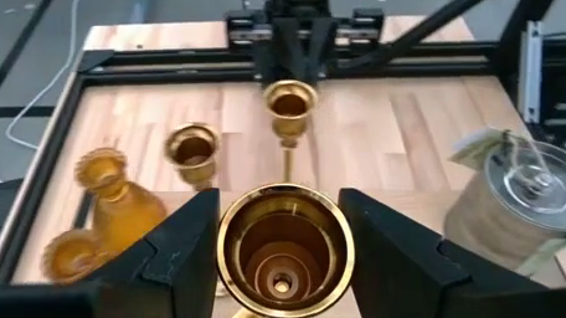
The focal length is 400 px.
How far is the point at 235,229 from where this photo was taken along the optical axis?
96 mm

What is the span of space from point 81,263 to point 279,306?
0.707ft

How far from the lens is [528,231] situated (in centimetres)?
28.9

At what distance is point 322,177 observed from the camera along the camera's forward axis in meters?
0.586

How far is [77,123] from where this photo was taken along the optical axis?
634 millimetres

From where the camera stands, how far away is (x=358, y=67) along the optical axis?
706mm

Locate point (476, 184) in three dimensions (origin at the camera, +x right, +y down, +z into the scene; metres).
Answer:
(0.147, 0.019, 0.325)

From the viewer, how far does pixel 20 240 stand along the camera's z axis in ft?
1.643

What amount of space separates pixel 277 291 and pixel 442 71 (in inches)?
27.79

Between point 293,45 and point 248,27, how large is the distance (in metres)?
0.063

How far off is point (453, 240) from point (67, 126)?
57.8 centimetres

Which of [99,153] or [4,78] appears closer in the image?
[99,153]

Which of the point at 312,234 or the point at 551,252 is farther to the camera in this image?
the point at 551,252

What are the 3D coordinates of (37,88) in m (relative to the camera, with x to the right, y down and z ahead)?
(-1.248, -0.355, 1.913)

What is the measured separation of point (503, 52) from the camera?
695 mm

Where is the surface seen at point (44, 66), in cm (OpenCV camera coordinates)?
(-128.3, -49.5, 201.6)

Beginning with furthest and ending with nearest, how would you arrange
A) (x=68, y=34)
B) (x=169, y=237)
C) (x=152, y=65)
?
(x=68, y=34) → (x=152, y=65) → (x=169, y=237)

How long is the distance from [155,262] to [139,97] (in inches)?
26.01

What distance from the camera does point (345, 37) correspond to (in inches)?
18.94

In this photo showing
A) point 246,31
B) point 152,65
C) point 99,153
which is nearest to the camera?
point 99,153

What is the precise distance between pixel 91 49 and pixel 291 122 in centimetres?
65.3

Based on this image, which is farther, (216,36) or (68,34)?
(68,34)

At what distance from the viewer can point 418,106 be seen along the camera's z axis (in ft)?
2.228
